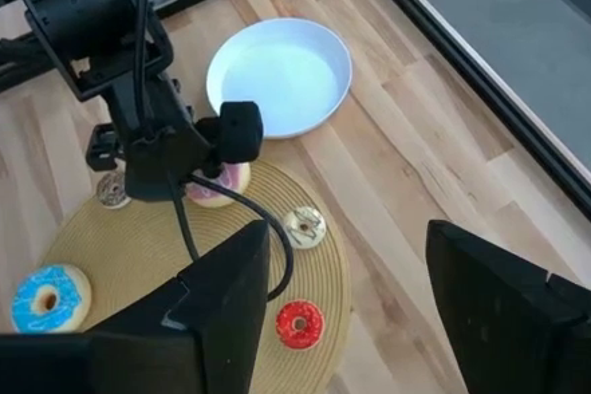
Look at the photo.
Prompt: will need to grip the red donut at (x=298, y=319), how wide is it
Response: 0.048 metres.

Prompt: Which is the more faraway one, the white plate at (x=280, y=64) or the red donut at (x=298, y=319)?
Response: The white plate.

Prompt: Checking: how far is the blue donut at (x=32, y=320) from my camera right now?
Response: 0.454 metres.

